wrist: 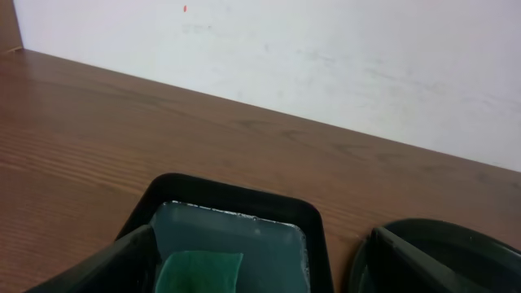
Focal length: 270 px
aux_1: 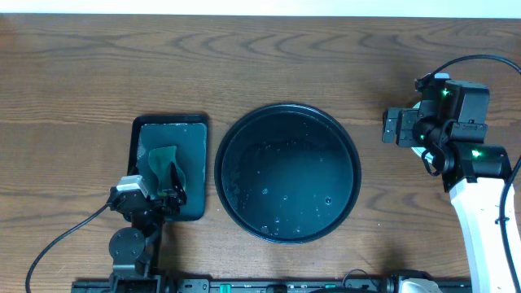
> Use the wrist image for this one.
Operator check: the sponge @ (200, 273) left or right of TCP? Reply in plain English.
The answer is left.
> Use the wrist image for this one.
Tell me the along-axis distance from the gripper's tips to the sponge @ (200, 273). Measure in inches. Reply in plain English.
3.2 inches from the fingertips.
